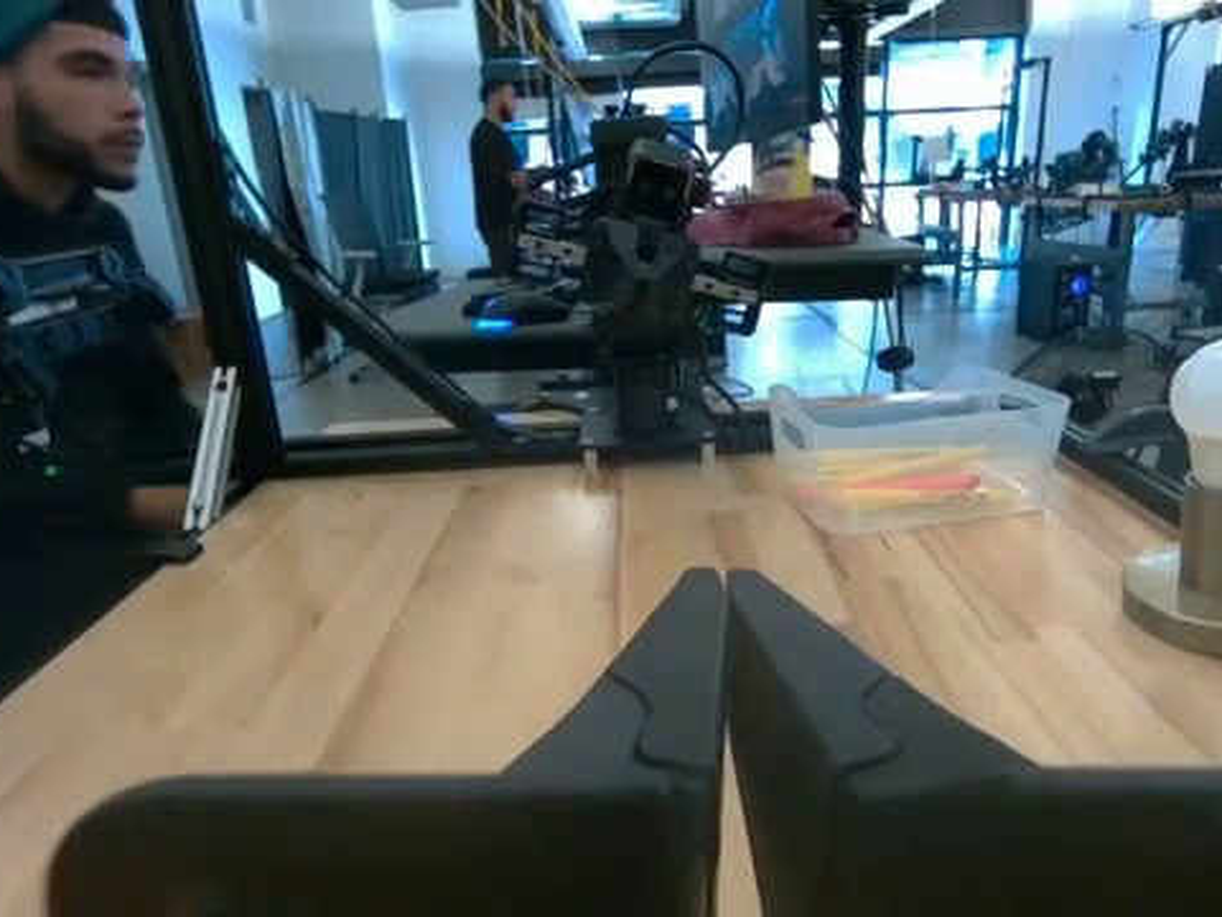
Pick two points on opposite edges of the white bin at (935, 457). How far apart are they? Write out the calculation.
Actual span ~ 19.7 cm
Edges: (781, 465), (1059, 434)
Span in pixels = sqrt((1059 - 781)**2 + (465 - 434)**2) = 280 px
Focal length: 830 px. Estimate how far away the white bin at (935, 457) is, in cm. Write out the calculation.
Depth = focal length * actual span / span in pixels = 830 * 19.7 / 280 = 58.4 cm
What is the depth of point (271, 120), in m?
3.901
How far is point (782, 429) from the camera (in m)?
0.633
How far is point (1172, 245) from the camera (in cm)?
422.0
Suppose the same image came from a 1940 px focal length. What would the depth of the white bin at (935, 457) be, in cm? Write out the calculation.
Depth = focal length * actual span / span in pixels = 1940 * 19.7 / 280 = 136.5 cm
